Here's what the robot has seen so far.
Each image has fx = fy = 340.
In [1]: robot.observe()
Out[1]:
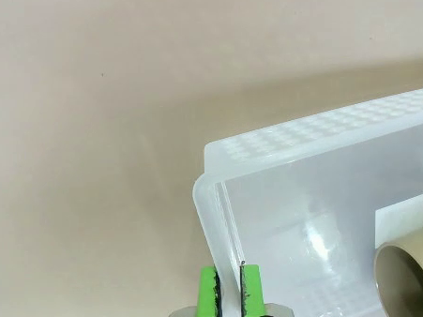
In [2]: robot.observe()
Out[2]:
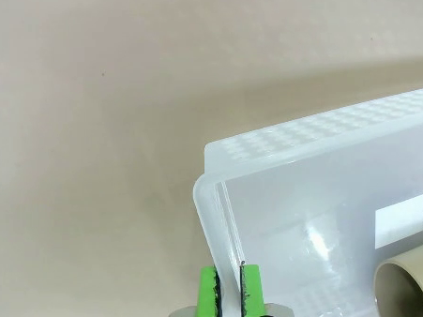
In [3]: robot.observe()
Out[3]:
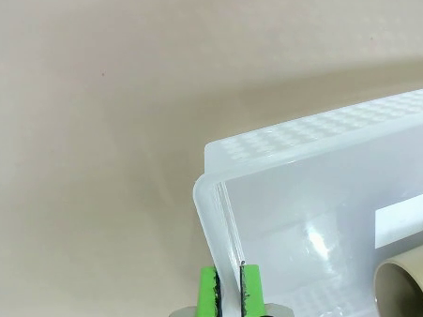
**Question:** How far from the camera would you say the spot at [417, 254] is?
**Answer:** 201 millimeters.

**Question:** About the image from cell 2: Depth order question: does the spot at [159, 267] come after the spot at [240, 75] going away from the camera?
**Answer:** Yes.

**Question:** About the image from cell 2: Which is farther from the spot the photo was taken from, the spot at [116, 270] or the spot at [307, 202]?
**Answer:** The spot at [116, 270].

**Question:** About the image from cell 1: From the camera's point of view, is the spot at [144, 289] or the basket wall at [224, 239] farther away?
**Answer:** The spot at [144, 289].

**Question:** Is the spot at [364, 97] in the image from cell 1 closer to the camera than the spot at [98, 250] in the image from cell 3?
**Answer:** Yes.

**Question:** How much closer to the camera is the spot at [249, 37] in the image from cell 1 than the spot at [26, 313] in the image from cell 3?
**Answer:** 78 millimeters.

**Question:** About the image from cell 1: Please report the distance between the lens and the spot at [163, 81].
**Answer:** 218 millimeters.

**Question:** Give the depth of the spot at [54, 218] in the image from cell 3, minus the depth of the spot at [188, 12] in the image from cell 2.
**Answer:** 47 millimeters.

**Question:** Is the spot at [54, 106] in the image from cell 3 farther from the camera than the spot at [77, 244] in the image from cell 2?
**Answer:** No.

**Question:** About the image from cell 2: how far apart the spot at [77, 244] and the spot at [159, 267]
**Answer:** 71 millimeters.

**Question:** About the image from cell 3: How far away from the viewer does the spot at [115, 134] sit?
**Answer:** 229 millimeters.

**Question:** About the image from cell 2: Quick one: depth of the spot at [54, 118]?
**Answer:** 226 millimeters.

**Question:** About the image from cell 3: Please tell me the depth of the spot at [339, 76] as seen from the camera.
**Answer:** 216 millimeters.

